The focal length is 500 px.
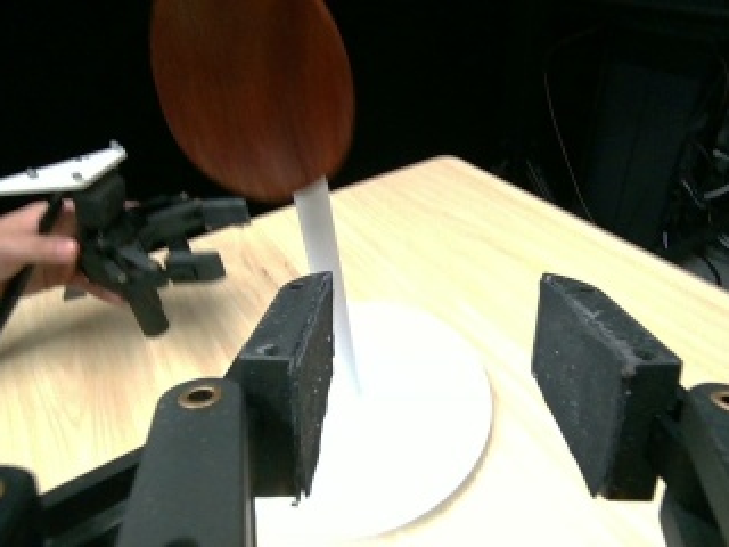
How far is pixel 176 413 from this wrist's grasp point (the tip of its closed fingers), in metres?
0.06

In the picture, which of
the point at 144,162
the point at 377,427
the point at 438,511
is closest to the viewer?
the point at 438,511

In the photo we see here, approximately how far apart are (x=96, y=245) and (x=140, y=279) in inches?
2.14

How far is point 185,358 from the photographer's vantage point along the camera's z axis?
437 millimetres

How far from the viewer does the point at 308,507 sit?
309 millimetres

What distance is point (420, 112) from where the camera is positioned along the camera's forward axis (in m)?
1.27

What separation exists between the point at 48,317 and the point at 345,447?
344 mm

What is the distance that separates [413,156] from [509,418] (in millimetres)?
1053

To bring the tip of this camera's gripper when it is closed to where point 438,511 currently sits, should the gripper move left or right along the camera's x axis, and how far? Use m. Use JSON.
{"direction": "right", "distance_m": 0.033}

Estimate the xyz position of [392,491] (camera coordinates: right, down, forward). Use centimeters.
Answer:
(1.8, 13.7, 31.1)

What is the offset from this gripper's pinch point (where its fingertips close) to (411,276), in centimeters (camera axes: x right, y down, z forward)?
(3.4, -0.3, 39.0)

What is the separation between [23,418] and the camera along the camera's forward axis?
400 mm

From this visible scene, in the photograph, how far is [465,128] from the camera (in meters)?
1.37

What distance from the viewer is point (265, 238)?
0.58m

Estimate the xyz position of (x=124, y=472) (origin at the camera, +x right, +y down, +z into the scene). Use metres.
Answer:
(-0.031, 0.026, 0.065)

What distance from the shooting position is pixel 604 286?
46.4cm

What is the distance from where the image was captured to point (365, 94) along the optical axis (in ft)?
3.81

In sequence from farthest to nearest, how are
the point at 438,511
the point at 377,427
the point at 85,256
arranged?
1. the point at 85,256
2. the point at 377,427
3. the point at 438,511

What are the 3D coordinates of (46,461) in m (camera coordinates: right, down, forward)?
(-0.229, 0.136, 0.366)

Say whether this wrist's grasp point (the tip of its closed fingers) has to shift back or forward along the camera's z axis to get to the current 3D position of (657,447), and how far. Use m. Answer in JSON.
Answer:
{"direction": "back", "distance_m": 0.043}

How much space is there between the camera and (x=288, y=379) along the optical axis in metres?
0.07

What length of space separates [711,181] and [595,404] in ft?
5.44

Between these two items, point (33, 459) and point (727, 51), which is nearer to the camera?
point (33, 459)

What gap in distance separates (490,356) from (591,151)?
1.16m

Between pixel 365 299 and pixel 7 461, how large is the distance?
0.997ft

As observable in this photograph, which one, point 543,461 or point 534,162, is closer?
point 543,461
